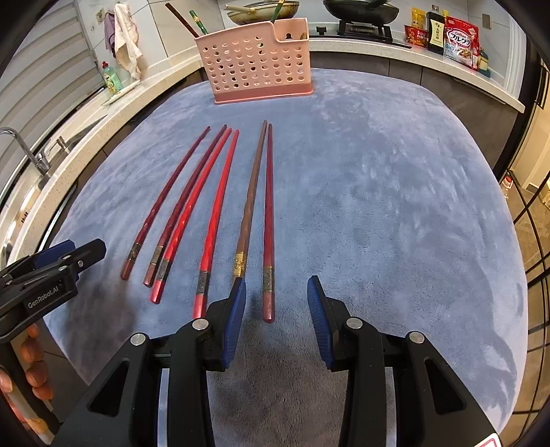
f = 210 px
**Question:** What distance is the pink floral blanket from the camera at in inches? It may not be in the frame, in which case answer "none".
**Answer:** none

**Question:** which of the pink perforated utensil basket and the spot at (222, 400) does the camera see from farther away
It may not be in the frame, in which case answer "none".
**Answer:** The pink perforated utensil basket

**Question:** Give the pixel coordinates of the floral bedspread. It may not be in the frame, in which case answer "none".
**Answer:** none

